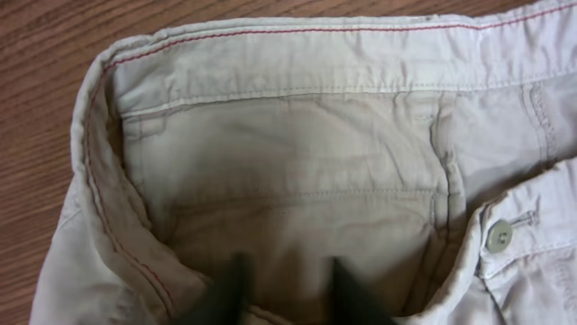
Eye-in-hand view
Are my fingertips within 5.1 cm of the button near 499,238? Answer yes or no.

no

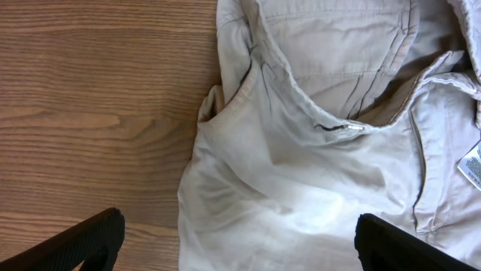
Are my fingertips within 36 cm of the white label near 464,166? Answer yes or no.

yes

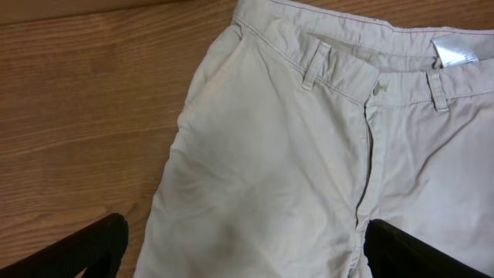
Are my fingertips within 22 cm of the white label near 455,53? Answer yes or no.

no

